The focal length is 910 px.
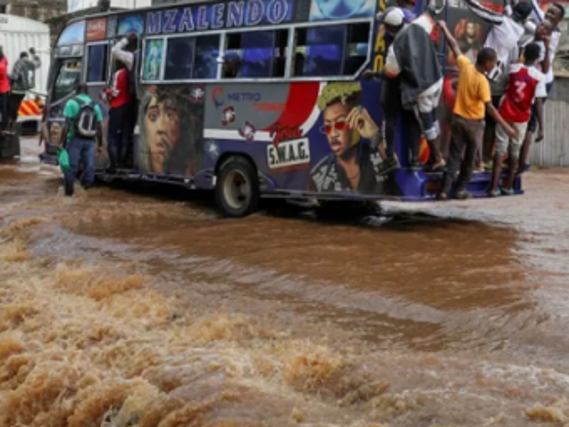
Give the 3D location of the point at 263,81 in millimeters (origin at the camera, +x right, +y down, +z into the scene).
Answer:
(-255, -1596, 11009)

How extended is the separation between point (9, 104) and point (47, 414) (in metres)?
15.0

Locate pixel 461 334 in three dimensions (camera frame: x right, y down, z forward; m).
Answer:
(1.20, 0.82, 6.49)

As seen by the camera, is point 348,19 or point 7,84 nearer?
point 348,19

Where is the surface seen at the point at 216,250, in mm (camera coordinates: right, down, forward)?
(-706, 380, 9483)

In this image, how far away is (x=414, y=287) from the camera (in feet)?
25.6

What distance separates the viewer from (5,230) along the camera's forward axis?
1054cm

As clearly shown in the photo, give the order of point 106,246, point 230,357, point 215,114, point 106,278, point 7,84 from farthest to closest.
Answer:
point 7,84 > point 215,114 > point 106,246 > point 106,278 > point 230,357

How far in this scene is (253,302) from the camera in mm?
7459

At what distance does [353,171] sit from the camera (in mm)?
10149

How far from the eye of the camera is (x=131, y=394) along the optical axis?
5510mm

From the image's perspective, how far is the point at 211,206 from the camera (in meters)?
12.7

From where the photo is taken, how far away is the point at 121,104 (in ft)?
43.5

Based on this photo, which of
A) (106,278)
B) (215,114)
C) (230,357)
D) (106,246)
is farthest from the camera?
(215,114)

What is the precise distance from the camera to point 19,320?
753 centimetres

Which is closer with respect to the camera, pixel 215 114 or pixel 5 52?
pixel 215 114

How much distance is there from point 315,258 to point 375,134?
1.67 metres

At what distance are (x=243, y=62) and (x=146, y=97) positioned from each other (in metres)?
2.20

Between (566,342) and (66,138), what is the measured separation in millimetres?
8717

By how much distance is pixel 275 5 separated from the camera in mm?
10813

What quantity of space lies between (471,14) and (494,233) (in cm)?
246

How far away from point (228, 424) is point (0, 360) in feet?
9.09

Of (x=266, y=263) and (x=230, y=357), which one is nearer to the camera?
(x=230, y=357)
